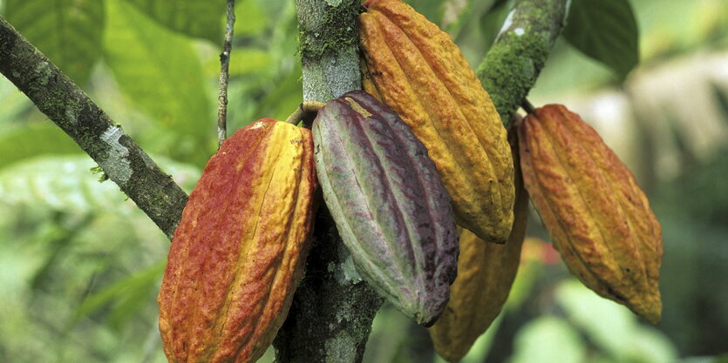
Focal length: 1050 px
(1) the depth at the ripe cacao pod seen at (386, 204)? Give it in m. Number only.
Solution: 0.671
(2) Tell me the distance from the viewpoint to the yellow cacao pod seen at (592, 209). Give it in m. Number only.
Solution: 0.814
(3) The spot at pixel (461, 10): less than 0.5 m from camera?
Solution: No.
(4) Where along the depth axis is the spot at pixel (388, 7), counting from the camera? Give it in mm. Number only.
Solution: 754
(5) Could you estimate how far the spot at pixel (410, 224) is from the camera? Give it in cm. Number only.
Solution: 66.8
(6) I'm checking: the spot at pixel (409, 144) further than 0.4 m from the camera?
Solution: Yes.
